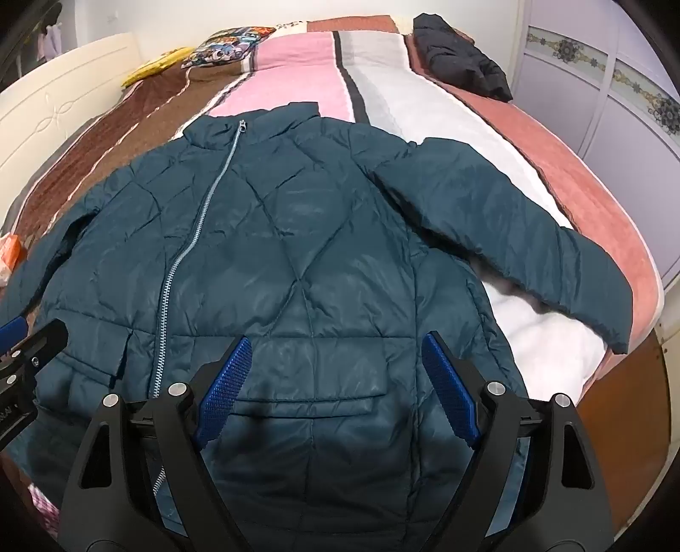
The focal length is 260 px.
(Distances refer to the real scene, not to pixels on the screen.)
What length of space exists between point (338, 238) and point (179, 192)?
218mm

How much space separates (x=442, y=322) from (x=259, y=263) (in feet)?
0.50

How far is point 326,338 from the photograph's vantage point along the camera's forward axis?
0.590ft

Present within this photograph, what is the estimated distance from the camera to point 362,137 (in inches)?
13.16

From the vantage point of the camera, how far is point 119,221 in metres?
0.24

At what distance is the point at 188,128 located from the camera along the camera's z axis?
13.80 inches

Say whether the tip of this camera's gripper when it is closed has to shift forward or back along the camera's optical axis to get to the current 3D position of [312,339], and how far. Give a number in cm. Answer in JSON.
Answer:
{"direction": "forward", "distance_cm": 5.0}

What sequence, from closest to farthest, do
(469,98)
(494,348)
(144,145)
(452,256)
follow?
(494,348), (452,256), (144,145), (469,98)

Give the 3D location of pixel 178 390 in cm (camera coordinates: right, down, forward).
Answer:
(-5.0, 3.7, 6.5)

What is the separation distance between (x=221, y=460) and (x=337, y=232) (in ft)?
0.69

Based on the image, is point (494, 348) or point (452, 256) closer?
point (494, 348)

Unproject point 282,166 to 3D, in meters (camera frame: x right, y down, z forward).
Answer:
(-0.066, -0.132, 0.298)

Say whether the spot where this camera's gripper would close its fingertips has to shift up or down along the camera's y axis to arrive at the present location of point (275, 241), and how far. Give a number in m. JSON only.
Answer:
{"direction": "up", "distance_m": 0.065}

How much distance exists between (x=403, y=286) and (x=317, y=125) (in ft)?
0.95

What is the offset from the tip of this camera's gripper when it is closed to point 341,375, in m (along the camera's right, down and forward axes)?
(0.003, 0.032, 0.036)

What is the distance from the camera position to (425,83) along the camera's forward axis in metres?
0.64

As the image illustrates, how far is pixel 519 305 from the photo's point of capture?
198 millimetres

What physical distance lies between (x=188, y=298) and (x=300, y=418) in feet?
0.41

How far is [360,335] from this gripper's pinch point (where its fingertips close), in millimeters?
56

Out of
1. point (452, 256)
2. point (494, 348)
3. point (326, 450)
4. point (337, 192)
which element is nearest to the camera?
point (326, 450)

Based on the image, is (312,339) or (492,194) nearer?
(312,339)

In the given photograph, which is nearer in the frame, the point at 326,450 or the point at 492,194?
the point at 326,450

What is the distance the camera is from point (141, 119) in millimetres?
575

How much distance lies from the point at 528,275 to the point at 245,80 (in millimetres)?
974

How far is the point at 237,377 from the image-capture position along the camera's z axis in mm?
94

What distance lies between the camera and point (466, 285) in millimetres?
201

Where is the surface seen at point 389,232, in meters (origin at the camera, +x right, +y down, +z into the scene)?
(0.051, -0.039, 0.243)
